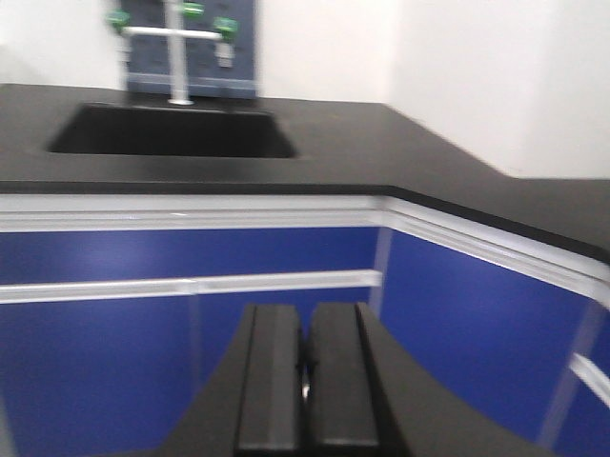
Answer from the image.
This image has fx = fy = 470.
### nearer the camera? the spot at pixel [583, 429] or the blue cabinet fronts located at [144, 351]
[A] the blue cabinet fronts located at [144, 351]
[B] the spot at pixel [583, 429]
[B] the spot at pixel [583, 429]

### nearer the camera? the spot at pixel [276, 101] or the spot at pixel [430, 272]
[A] the spot at pixel [276, 101]
[B] the spot at pixel [430, 272]
[B] the spot at pixel [430, 272]

### nearer the camera? the spot at pixel [436, 111] or the spot at pixel [62, 432]
[A] the spot at pixel [62, 432]
[B] the spot at pixel [436, 111]
[A] the spot at pixel [62, 432]

### Tell me the distance from the viewpoint to the spot at pixel [379, 287].
[A] 525 mm
[B] 970 mm
[B] 970 mm

### How far away from the viewer does the spot at pixel [442, 185] sit?
[A] 499 mm
[B] 154 mm
[C] 277 mm
[D] 900 mm
[D] 900 mm

### Taking depth into account, what's the distance between the blue cabinet fronts located at [144, 351] and the spot at pixel [430, 272]?
[A] 1470 mm
[B] 578 mm
[C] 922 mm
[D] 362 mm
[B] 578 mm

### how far is the spot at pixel [436, 111] from the spot at pixel [379, 287] in real life
[A] 574 mm
[B] 268 mm
[C] 1228 mm
[D] 2627 mm
[A] 574 mm

